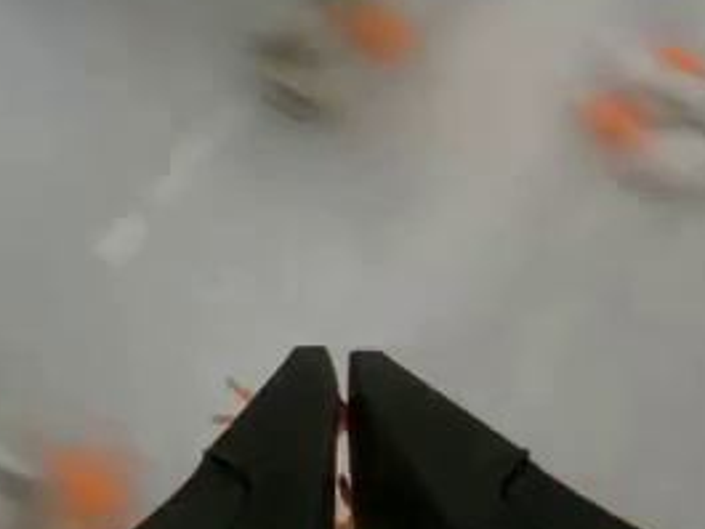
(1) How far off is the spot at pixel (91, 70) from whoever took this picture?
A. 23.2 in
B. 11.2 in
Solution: B
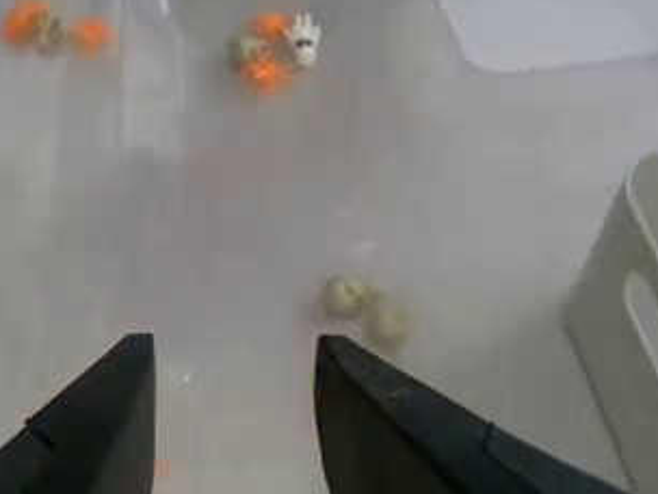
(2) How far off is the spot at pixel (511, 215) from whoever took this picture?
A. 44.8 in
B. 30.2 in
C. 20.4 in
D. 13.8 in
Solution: D
